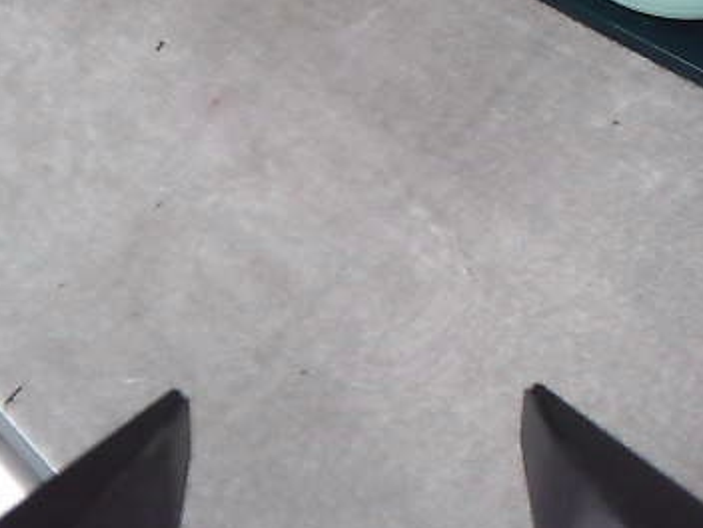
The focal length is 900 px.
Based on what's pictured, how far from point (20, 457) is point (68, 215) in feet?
0.319

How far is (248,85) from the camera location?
37.2cm

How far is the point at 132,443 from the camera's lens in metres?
0.106

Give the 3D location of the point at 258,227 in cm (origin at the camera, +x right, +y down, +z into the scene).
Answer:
(-3.6, -1.4, 34.7)

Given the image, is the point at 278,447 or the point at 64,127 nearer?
the point at 278,447

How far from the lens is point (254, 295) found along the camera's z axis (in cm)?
33.9

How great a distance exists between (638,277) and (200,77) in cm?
19.6

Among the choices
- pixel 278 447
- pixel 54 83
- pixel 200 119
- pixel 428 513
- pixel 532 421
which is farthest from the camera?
pixel 54 83

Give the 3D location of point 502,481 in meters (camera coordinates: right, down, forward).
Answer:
(0.048, 0.069, 0.295)

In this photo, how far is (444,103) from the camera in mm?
345

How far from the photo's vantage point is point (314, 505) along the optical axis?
309 mm

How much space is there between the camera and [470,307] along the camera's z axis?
315mm

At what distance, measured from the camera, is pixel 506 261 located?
1.042ft

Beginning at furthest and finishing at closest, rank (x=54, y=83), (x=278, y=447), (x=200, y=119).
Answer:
(x=54, y=83), (x=200, y=119), (x=278, y=447)

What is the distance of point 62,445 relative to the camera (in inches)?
13.42

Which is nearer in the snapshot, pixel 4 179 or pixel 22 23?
pixel 4 179

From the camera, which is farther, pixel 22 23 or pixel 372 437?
pixel 22 23

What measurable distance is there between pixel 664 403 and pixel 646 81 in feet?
0.384

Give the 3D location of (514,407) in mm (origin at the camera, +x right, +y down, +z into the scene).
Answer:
(54, 47, 301)

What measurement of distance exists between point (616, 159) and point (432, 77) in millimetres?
78

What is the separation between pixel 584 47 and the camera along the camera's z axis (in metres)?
0.338

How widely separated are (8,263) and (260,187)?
112 millimetres

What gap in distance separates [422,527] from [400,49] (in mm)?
181
